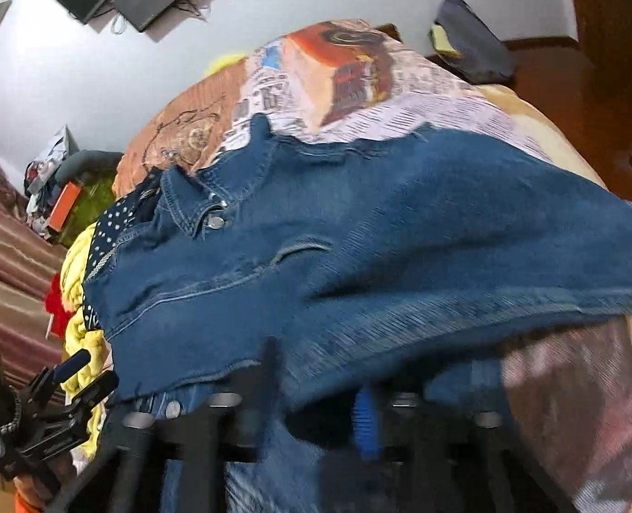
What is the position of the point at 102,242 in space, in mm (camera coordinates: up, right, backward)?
(33, -385, -406)

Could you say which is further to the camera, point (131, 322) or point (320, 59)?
point (320, 59)

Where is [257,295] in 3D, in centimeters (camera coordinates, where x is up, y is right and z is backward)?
(-2.9, -4.5, -21.3)

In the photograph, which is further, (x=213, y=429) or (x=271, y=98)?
(x=271, y=98)

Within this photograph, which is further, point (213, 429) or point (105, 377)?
point (105, 377)

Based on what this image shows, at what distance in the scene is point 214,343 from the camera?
201mm

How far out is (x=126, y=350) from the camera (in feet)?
0.859

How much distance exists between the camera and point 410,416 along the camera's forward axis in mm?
68

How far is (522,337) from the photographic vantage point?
11.1 cm

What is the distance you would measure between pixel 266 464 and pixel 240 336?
96mm

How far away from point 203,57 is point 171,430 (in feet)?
5.072

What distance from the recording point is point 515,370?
0.104 metres

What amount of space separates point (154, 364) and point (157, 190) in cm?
32.4

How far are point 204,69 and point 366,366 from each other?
5.098 feet

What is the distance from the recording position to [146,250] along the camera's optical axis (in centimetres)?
32.7

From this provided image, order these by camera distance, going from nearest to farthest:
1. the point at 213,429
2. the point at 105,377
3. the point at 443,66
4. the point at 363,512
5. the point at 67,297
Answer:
the point at 213,429, the point at 363,512, the point at 105,377, the point at 67,297, the point at 443,66

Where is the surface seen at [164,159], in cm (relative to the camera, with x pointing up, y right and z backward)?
(23.4, -35.1, -57.0)

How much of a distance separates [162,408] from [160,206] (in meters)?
0.248

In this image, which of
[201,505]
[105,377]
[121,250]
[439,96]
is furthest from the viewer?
[121,250]

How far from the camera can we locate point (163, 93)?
3.876 ft

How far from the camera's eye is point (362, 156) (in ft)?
0.821

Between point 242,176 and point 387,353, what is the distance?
0.272 metres

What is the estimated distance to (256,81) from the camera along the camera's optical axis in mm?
472
